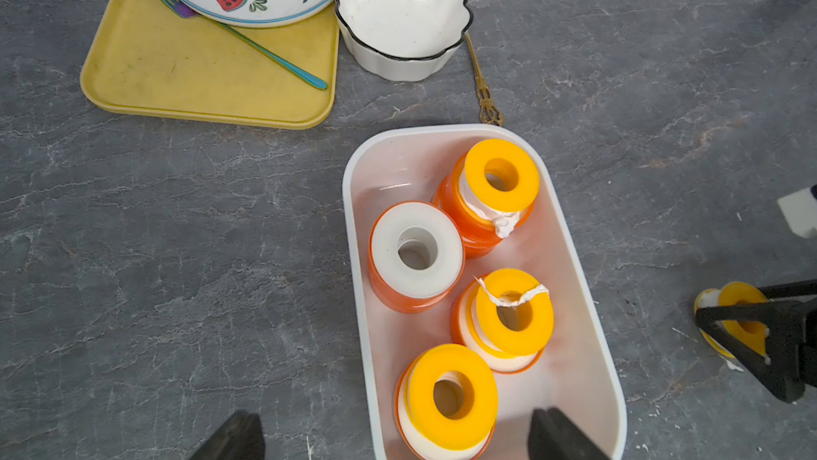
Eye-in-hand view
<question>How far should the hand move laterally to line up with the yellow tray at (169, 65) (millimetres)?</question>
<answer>left by 216 millimetres</answer>
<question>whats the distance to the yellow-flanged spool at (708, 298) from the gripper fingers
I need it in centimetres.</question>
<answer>37.3 centimetres</answer>
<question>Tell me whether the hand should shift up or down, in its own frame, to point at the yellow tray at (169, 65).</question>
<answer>up</answer>
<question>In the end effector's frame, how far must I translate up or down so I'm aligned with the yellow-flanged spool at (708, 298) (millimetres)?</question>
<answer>down by 129 millimetres</answer>
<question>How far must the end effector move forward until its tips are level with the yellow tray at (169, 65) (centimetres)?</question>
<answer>31.8 centimetres</answer>
